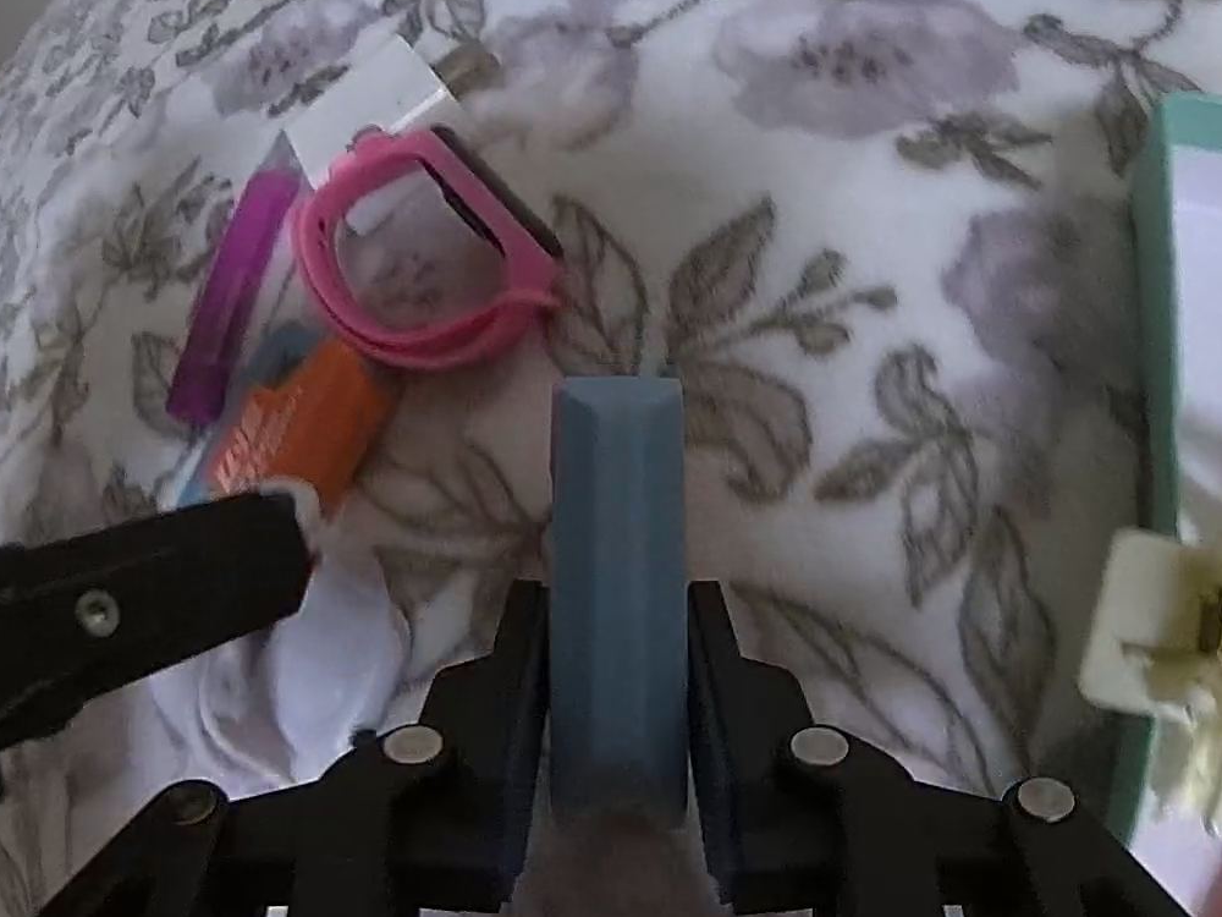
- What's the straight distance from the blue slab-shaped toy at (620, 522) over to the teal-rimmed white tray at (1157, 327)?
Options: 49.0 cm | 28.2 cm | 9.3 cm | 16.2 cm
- 9.3 cm
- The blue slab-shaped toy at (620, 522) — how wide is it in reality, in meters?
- 0.019 m
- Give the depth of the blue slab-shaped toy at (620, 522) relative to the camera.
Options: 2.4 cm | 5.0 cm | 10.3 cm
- 10.3 cm
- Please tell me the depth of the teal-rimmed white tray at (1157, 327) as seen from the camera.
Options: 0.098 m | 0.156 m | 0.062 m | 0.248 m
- 0.098 m
